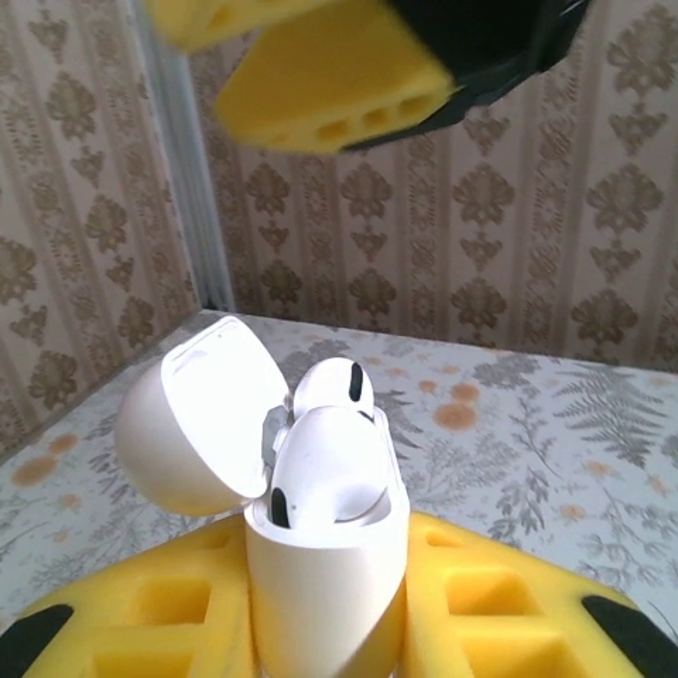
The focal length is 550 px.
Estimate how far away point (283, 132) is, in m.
0.154
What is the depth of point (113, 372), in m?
0.698
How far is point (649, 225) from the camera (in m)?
0.552
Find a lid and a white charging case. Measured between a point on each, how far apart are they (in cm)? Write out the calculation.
Lid: pixel (198, 417), depth ≈ 6.6 cm
White charging case: pixel (325, 593), depth ≈ 6.4 cm
Difference in the image plane ≈ 2.5 cm
Depth difference = 6.6 - 6.4 = 0.2 cm
Straight-line distance = sqrt(difference in the image plane^2 + depth difference^2) = sqrt(2.5^2 + 0.2^2) = 2.5 cm
